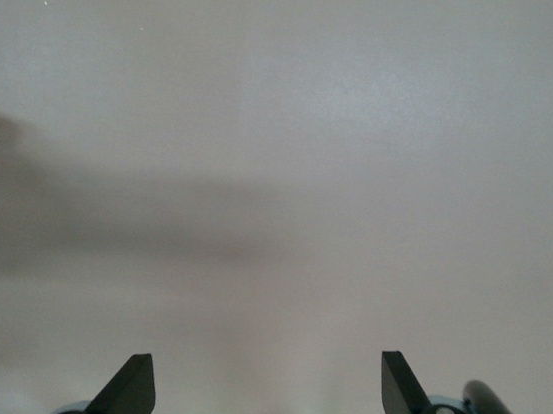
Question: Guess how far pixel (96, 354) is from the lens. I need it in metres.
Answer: Roughly 0.690 metres.

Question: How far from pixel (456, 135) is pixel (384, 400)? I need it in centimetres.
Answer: About 53.6 centimetres.

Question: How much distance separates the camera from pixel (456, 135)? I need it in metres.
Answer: Maybe 0.584 metres.

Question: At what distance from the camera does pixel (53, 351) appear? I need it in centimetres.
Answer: I'd estimate 69.3 centimetres.

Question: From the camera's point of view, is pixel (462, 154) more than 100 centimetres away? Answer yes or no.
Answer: no

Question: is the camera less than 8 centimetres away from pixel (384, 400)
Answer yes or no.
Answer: no

